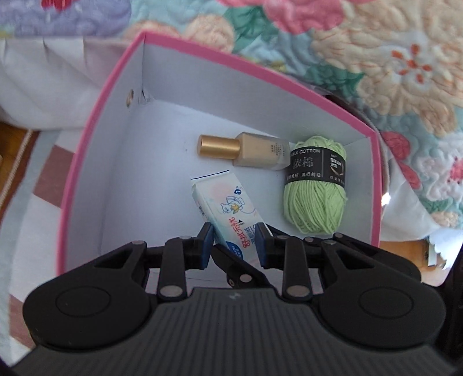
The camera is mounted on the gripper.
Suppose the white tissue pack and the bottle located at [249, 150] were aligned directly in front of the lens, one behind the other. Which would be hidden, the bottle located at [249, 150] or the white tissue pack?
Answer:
The bottle.
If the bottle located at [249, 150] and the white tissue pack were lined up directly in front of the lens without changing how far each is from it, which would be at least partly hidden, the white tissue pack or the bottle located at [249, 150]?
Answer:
The bottle.
